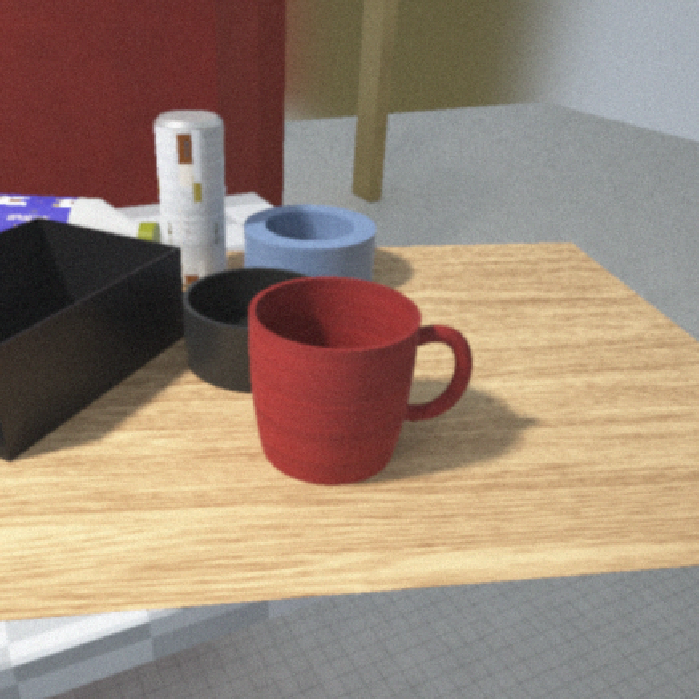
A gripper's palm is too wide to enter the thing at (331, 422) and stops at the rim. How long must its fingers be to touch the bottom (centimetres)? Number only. 8
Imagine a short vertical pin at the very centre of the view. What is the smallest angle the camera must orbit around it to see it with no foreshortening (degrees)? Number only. 28
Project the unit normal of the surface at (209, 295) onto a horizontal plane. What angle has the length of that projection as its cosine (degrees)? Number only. 0
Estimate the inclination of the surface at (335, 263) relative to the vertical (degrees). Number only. 0
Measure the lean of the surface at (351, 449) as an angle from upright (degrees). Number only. 7
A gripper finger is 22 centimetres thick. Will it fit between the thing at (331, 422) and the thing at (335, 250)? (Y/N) N
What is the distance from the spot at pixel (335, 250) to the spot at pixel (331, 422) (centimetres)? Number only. 24
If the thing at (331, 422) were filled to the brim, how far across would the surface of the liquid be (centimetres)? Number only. 8
